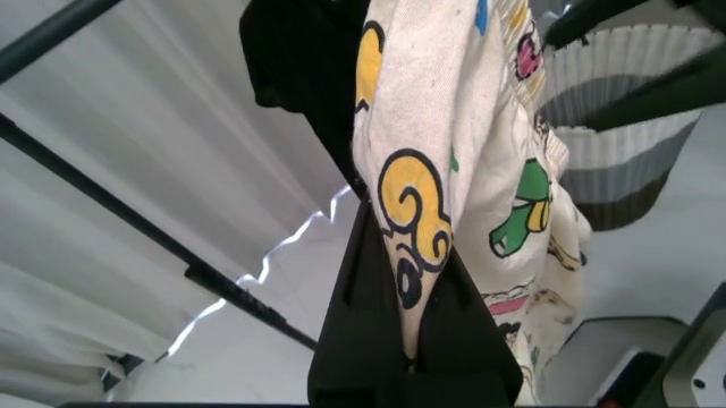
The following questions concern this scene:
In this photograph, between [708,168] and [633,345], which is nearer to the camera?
[633,345]

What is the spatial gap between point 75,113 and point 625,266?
5.333 feet

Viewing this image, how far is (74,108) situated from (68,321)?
769mm

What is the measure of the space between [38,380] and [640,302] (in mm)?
1981

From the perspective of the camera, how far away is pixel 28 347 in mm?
1288

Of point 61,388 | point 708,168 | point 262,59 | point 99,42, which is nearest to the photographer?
point 262,59

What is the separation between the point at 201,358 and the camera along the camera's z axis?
1498 mm

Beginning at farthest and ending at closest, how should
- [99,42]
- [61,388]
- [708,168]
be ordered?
[61,388], [708,168], [99,42]

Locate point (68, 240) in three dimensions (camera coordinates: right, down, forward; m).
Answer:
(-0.945, 0.109, 1.183)

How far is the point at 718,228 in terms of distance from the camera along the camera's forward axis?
3.340 ft

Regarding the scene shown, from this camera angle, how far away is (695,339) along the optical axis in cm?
34.0

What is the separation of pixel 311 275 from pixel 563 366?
100.1 centimetres

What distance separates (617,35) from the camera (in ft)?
3.226

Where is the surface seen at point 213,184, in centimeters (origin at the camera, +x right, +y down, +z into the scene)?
(-54.2, -8.6, 136.8)

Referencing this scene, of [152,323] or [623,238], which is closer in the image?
[623,238]

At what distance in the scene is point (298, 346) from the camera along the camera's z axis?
1352 mm

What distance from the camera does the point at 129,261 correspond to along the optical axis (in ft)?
4.358

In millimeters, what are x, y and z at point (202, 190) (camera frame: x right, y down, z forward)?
(-579, -60, 1355)

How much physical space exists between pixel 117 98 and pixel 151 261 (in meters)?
0.608

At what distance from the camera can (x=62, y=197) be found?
1.105 meters

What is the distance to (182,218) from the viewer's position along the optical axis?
4.406ft

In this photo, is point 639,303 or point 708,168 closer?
point 639,303

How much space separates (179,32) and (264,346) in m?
1.115
